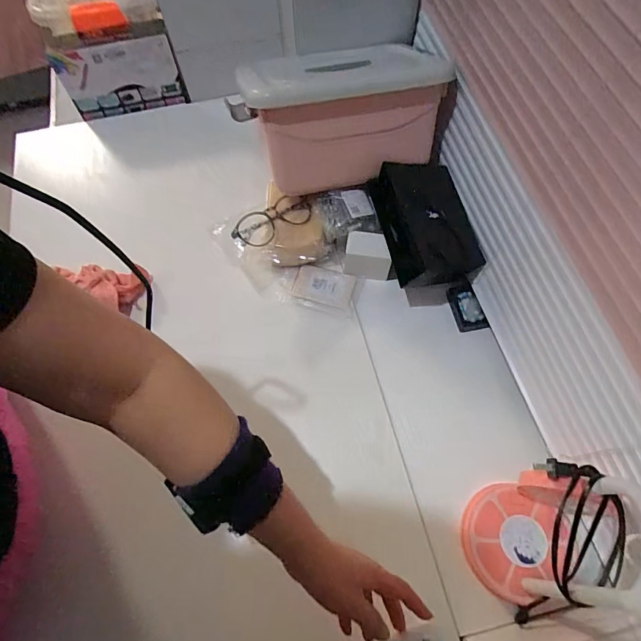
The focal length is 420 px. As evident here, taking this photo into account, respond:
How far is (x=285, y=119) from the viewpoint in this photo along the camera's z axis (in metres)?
0.565

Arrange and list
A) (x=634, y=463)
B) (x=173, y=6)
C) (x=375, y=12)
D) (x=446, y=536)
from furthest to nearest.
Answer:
(x=173, y=6)
(x=375, y=12)
(x=446, y=536)
(x=634, y=463)

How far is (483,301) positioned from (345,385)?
242 millimetres

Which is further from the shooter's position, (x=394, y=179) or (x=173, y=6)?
(x=173, y=6)

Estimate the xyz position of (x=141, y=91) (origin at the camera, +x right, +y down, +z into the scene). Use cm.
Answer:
(-37.7, -48.4, 88.9)

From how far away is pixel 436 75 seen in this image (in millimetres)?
552

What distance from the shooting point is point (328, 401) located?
24.11 inches

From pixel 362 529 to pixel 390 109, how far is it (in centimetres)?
54.9

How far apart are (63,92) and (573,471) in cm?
109.3

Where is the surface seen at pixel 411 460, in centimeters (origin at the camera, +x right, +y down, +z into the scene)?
(13.5, 20.6, 62.1)

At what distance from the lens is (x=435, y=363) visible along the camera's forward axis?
2.153 feet

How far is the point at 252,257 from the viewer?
0.699 meters

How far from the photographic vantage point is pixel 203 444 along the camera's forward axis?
351mm

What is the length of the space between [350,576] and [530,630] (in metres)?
0.251

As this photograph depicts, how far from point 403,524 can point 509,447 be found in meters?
0.190

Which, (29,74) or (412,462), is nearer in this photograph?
(412,462)

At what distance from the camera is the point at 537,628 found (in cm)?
46.5

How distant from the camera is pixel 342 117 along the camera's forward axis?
0.566m

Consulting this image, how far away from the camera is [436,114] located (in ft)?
1.924

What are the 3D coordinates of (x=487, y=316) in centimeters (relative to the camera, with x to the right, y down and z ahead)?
(25.0, -0.6, 63.2)

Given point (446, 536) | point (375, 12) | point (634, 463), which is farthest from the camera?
point (375, 12)

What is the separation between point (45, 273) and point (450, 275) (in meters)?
0.520
